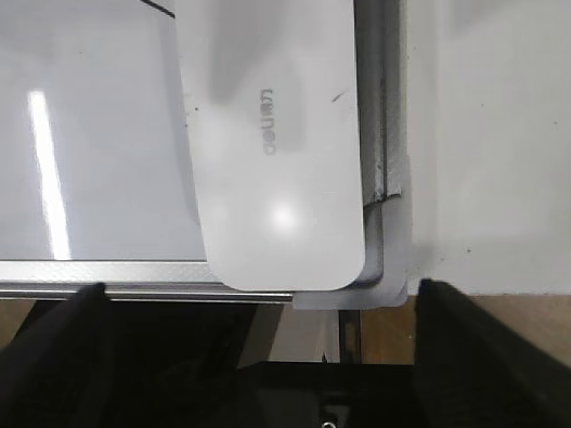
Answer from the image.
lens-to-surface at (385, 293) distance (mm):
221
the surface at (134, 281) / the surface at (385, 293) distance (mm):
112
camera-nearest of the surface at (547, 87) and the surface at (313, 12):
surface at (313, 12)
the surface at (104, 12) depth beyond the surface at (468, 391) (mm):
118
